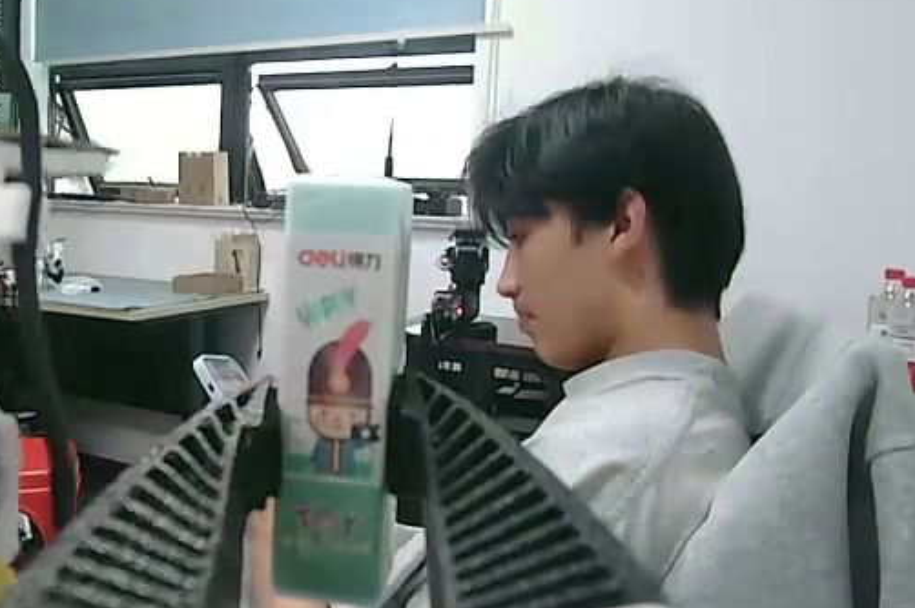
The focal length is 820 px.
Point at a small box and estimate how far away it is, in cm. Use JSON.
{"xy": [205, 186], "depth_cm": 269.6}
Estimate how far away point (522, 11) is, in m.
2.08
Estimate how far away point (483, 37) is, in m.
2.15
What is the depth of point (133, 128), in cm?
286.0
